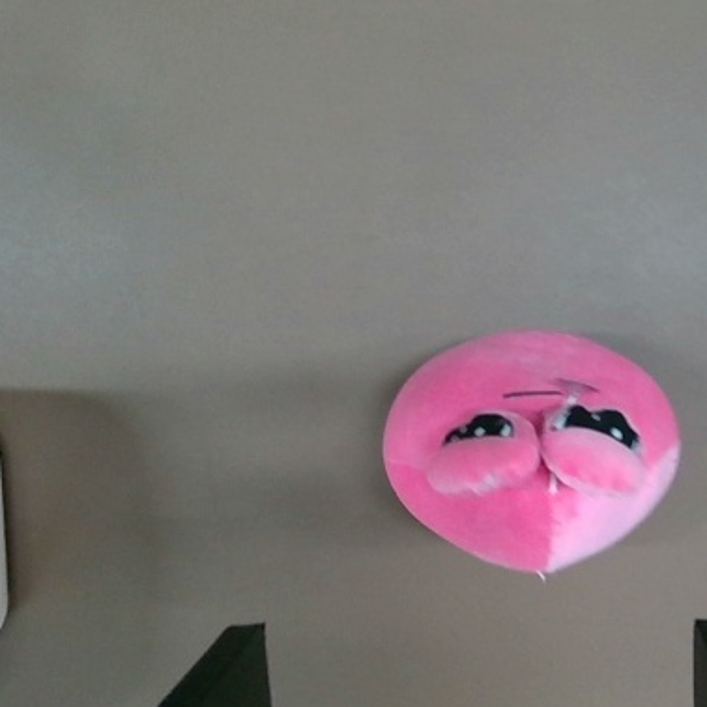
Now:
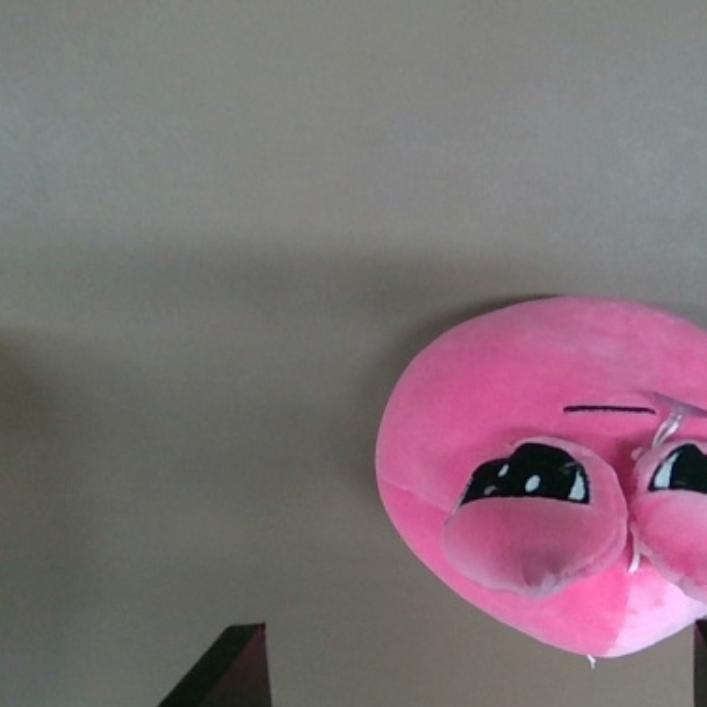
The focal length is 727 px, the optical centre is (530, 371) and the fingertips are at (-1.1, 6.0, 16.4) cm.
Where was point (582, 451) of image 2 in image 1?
[511, 414]
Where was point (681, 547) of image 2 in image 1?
[569, 458]
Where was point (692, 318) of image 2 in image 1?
[595, 339]
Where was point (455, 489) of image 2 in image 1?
[436, 453]
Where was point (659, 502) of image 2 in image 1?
[556, 435]
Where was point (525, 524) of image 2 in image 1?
[474, 451]
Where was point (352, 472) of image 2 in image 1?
[366, 478]
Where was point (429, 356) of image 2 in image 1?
[414, 377]
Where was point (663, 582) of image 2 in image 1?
[573, 498]
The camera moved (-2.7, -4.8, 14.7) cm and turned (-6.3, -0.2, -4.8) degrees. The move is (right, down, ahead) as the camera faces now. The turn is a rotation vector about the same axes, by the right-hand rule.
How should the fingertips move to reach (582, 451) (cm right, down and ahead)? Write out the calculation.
Match in image 1: (511, 414)
Lens distortion: small
Corrected for the turn = (511, 414) rotated by (6.3, 0.2, 4.8) degrees = (513, 332)
Shift in y = 332 - 451 = -119 px
Pixels from centre = 332 - 371 = -39 px
Depth = (focal length × move down - pixels from centre × move ahead) / shift = (727 × (-4.8) - (-39) × 14.7) / (-119) = (-3489.6 - (-573.3)) / (-119) = -2916.3 / (-119) = 24.5 cm
Right of the camera = (x - centre x) × depth / focal length = (582 - 530) × 24.5 / 727 = 1.8 cm
Down from the camera = (y - centre y) × depth / focal length = (451 - 371) × 24.5 / 727 = 2.7 cm
Offset = (right, down, depth) - fingertips = (1.8, 2.7, 24.5) - (-1.1, 6.0, 16.4) = (2.9, -3.3, 8.1) cm
Between the fingers? no
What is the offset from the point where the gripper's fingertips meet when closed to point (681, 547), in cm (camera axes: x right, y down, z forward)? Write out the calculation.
Match in image 1: (569, 458)
Lens distortion: small
Corrected for the turn = (569, 458) rotated by (6.3, 0.2, 4.8) degrees = (567, 381)
Shift in y = 381 - 547 = -166 px
Pixels from centre = 381 - 371 = 10 px
Depth = (focal length × move down - pixels from centre × move ahead) / shift = (727 × (-4.8) - 10 × 14.7) / (-166) = (-3489.6 - 147) / (-166) = -3636.6 / (-166) = 21.9 cm
Right of the camera = (x - centre x) × depth / focal length = (681 - 530) × 21.9 / 727 = 4.5 cm
Down from the camera = (y - centre y) × depth / focal length = (547 - 371) × 21.9 / 727 = 5.3 cm
Offset = (right, down, depth) - fingertips = (4.5, 5.3, 21.9) - (-1.1, 6.0, 16.4) = (5.6, -0.7, 5.5) cm
Between the fingers? no
